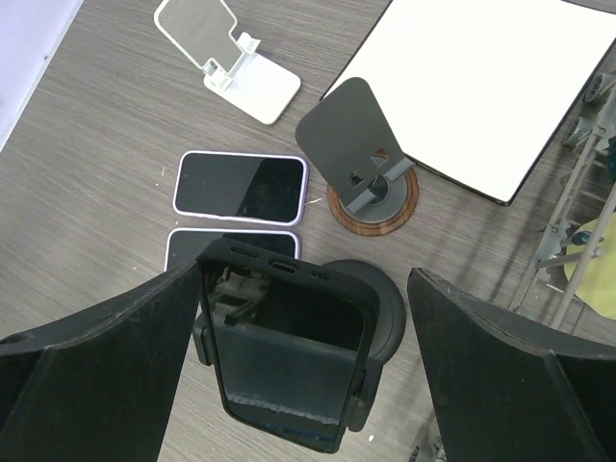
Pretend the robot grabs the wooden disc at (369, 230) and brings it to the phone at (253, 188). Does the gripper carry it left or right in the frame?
Left.

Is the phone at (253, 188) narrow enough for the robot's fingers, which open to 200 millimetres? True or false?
True.

